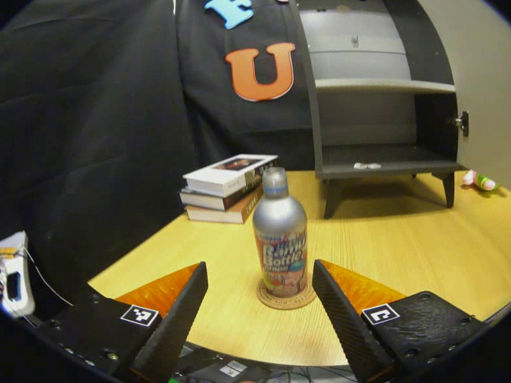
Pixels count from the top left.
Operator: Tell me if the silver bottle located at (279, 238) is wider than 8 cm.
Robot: no
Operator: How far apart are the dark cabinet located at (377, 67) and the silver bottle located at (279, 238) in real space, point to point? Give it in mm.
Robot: 674 mm
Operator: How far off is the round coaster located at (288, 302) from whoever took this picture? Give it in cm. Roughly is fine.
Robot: 24 cm
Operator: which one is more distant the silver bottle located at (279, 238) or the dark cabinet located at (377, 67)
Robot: the dark cabinet
